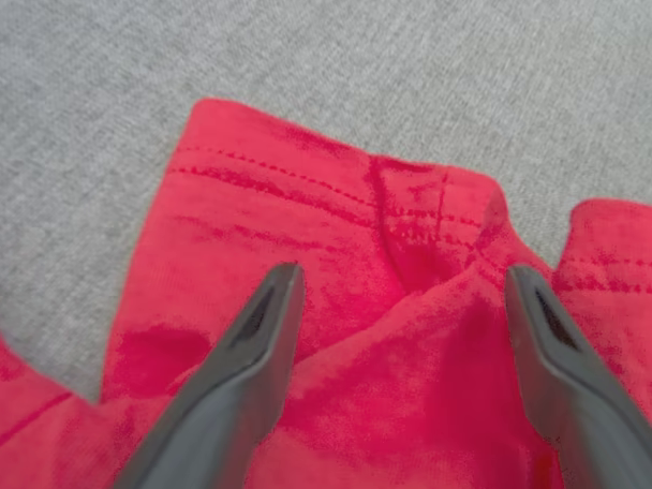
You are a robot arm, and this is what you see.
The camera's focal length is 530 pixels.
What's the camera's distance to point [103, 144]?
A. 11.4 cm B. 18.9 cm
A
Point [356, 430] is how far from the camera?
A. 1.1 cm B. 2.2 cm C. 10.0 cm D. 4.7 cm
C
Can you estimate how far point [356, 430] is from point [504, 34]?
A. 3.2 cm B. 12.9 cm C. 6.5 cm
B
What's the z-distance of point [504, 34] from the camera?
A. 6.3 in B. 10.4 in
A
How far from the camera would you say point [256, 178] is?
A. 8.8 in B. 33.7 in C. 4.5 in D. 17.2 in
C
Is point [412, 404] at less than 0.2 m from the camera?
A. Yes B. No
A
